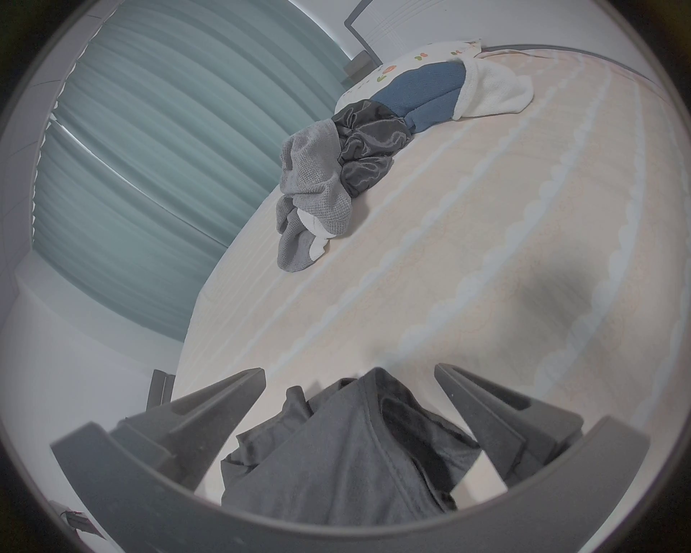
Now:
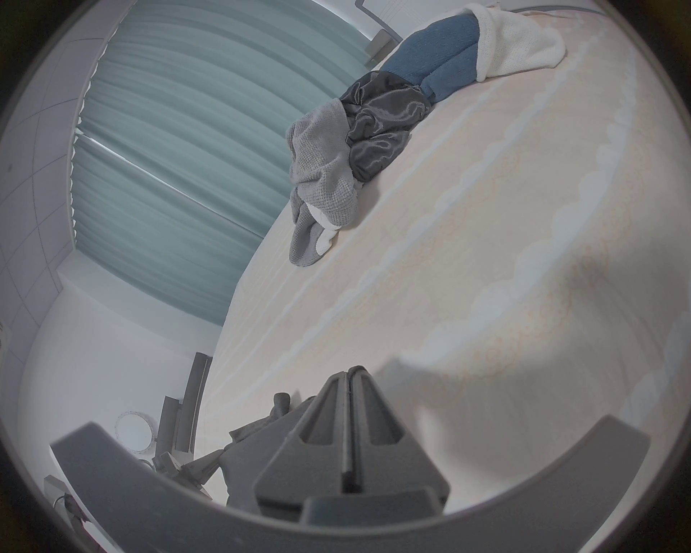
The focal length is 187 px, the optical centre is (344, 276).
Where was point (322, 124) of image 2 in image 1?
[320, 142]
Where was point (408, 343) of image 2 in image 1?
[414, 320]
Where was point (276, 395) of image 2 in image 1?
[289, 390]
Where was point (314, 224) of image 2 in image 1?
[303, 232]
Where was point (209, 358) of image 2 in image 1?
[169, 375]
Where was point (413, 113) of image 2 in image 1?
[396, 141]
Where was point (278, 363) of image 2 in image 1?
[276, 364]
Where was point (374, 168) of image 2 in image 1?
[362, 186]
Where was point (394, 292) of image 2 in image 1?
[395, 285]
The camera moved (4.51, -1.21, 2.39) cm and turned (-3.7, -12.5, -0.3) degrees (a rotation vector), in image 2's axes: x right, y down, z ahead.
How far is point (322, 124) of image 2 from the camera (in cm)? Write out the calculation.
Match in image 1: (320, 142)
Lens distortion: too large to triangulate
Depth by eye ≈ 20.3 cm
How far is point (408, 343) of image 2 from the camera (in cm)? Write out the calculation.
Match in image 1: (414, 320)
Lens distortion: small
Corrected for the turn = (414, 320) rotated by (3.7, 12.5, 0.3) degrees = (464, 312)
Parallax in x = 464 − 408 = 56 px
Pixels from centre = 464 − 344 = 120 px
Depth = (focal length × move right − pixels from centre × move ahead) ÷ parallax = (187 × 4.51 − 120 × 2.39) ÷ 56 = (843.37 − 286.8) ÷ 56 = 556.57 ÷ 56 = 9.9 cm
